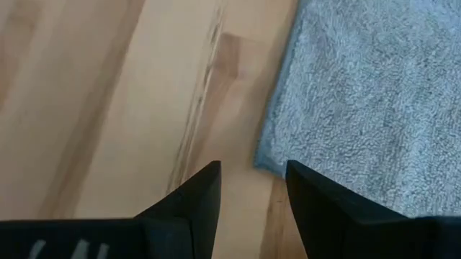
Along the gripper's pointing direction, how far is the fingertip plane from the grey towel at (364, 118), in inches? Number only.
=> 1.3
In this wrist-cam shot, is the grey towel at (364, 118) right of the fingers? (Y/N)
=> Y
